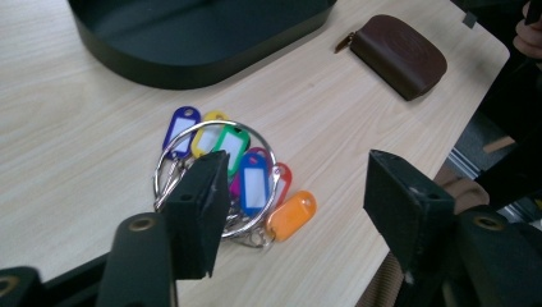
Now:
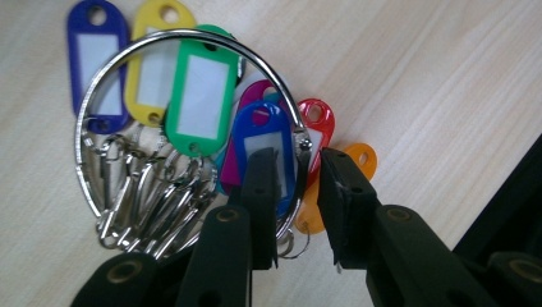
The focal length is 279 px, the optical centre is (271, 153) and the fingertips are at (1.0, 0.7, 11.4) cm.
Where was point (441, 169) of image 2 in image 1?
[357, 221]
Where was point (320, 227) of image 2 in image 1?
[283, 235]
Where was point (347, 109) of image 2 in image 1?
[300, 175]
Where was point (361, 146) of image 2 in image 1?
[307, 194]
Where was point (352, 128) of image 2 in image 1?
[302, 186]
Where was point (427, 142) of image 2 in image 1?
[346, 203]
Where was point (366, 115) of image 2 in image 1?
[310, 181]
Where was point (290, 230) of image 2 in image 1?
[261, 231]
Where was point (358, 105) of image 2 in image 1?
[306, 175]
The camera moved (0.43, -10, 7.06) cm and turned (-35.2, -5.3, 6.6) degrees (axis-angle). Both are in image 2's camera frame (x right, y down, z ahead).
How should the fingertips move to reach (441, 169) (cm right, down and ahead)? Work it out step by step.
In image 1: (357, 221)
Lens distortion: small
Corrected for the turn = (357, 221) rotated by (35.2, 5.3, -6.6) degrees = (390, 29)
Shift in y = 29 − 169 = -140 px
Pixels from centre = 29 − 153 = -124 px
Depth = (focal length × move down − pixels from centre × move ahead) ÷ shift = (279 × (-10) − (-124) × 7.06) ÷ (-140) = (-2790 − (-875.44)) ÷ (-140) = -1914.56 ÷ (-140) = 13.7 cm
Right of the camera ≈ 8.5 cm
Down from the camera ≈ 0.8 cm
Offset = (right, down, depth) − fingertips = (8.5, 0.8, 13.7) − (1.0, 0.7, 11.4) = (7.5, 0.1, 2.3) cm
Between the fingers? no
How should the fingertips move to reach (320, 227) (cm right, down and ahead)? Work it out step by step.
In image 1: (283, 235)
Lens distortion: small
Corrected for the turn = (283, 235) rotated by (35.2, 5.3, -6.6) degrees = (309, 54)
Shift in y = 54 − 227 = -173 px
Pixels from centre = 54 − 153 = -99 px
Depth = (focal length × move down − pixels from centre × move ahead) ÷ shift = (279 × (-10) − (-99) × 7.06) ÷ (-173) = (-2790 − (-698.94)) ÷ (-173) = -2091.06 ÷ (-173) = 12.1 cm
Right of the camera = (x − centre x) × depth ÷ focal length = (320 − 271) × 12.1 ÷ 279 = 2.1 cm
Down from the camera = (y − centre y) × depth ÷ focal length = (227 − 153) × 12.1 ÷ 279 = 3.2 cm
Offset = (right, down, depth) − fingertips = (2.1, 3.2, 12.1) − (1.0, 0.7, 11.4) = (1.1, 2.5, 0.7) cm
Between the fingers? no
